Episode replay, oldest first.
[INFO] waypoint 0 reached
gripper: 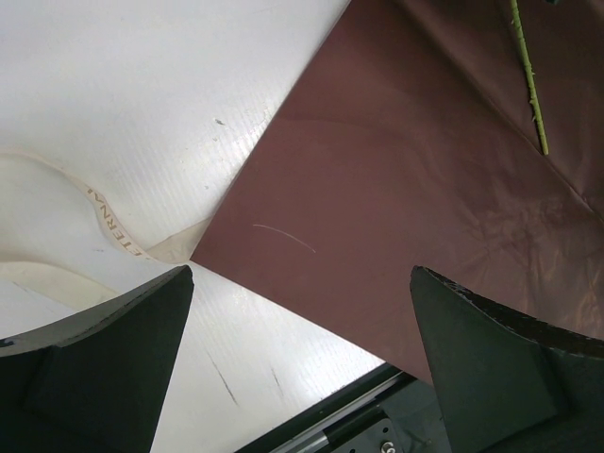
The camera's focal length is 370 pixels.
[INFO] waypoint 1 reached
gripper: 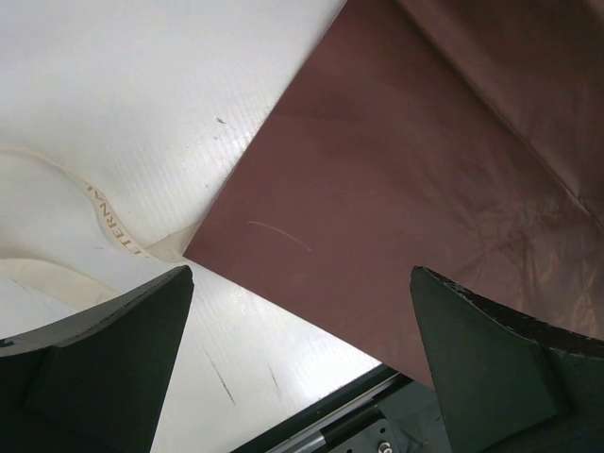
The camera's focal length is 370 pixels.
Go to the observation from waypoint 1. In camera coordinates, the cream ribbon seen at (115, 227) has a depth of 26.5 cm.
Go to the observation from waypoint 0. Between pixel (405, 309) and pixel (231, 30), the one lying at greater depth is pixel (405, 309).
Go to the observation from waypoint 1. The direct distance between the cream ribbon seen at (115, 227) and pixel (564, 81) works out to 45.6 cm.
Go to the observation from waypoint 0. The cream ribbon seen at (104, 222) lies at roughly 26.3 cm from the camera.
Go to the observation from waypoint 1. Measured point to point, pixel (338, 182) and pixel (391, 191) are 5.4 cm apart.
